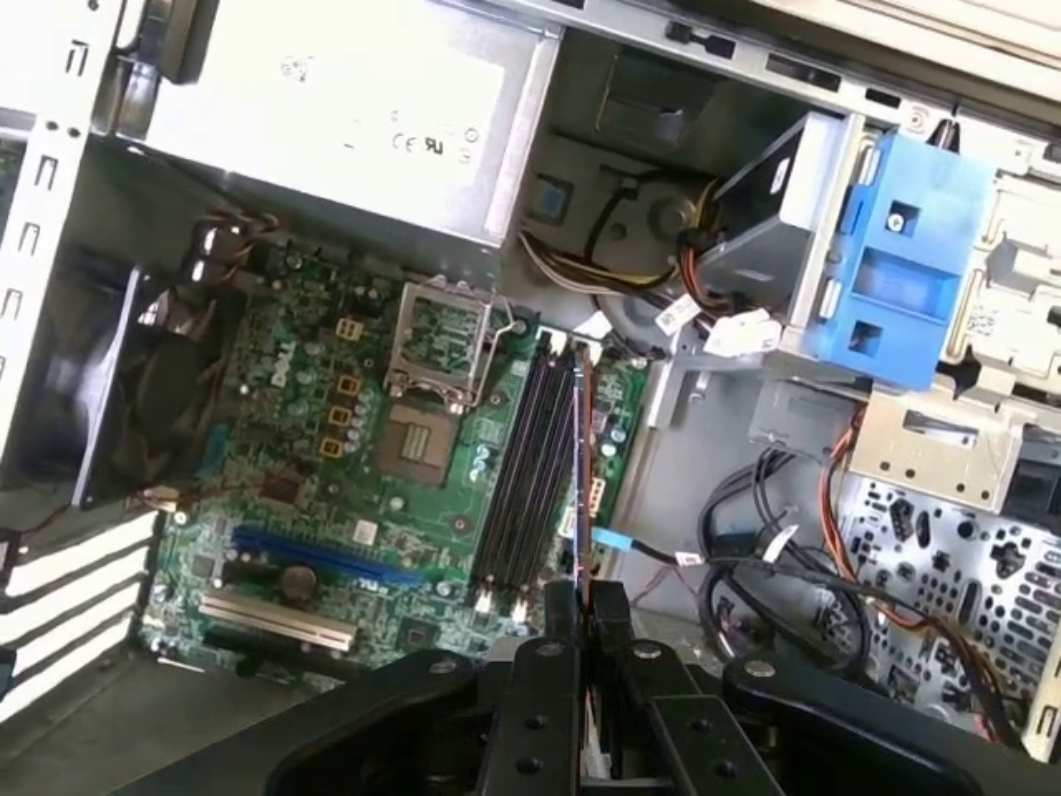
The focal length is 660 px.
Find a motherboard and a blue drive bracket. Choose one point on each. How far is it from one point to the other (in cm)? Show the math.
Motherboard: at (377, 514), depth ≈ 37.9 cm
Blue drive bracket: at (907, 231), depth ≈ 22.9 cm
Difference in the image plane ≈ 25.5 cm
Depth difference = 37.9 - 22.9 = 15.0 cm
Total distance = √(difference in the image plane² + depth difference²) = √(25.5² + 15.0²) = 29.6 cm
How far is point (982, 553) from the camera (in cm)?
29.6
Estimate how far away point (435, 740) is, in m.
0.100
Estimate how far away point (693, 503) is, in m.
0.401
